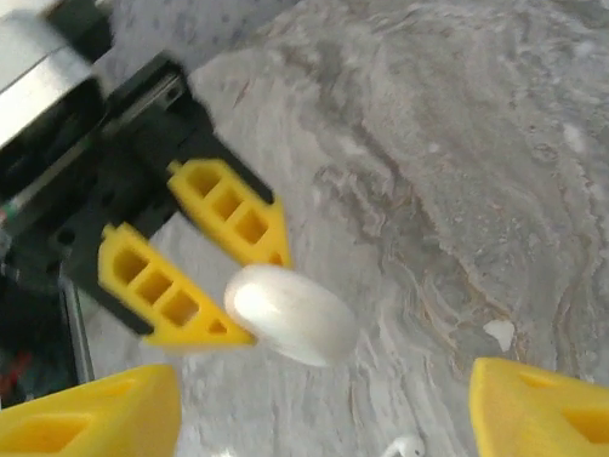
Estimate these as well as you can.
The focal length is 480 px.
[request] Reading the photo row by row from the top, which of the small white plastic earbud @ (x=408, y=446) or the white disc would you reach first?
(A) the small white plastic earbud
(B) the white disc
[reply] (B)
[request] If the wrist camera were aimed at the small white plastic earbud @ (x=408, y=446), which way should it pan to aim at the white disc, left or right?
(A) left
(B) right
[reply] (A)
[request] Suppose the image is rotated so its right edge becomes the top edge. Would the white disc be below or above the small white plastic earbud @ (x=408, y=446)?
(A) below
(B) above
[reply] (A)
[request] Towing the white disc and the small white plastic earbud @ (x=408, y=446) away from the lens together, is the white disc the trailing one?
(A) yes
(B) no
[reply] (A)
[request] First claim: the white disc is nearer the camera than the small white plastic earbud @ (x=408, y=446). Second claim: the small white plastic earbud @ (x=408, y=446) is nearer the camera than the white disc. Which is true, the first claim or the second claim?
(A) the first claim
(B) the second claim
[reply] (A)
